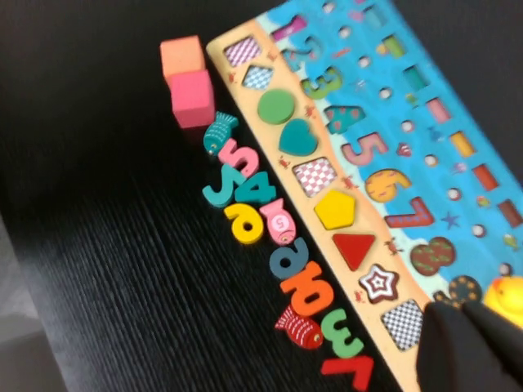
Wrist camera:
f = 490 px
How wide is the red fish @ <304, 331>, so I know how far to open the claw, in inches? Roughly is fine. About 1 inch across.
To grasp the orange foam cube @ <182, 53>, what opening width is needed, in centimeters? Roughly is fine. Maybe 4 centimeters.
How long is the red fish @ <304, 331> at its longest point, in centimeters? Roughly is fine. My estimate is 4 centimeters.
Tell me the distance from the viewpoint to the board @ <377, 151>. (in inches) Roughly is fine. I'd estimate 18 inches.
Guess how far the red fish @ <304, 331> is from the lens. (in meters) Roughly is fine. Roughly 0.42 meters from the viewpoint.
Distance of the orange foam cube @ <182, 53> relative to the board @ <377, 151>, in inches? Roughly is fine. It comes to 8 inches.
